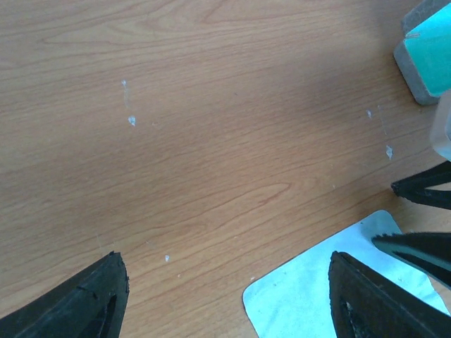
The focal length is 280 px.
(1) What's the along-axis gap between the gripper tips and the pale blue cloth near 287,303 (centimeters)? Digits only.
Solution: 6.7
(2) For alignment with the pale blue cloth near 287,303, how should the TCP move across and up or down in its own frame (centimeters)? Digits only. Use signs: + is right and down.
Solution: (4.3, 9.7)
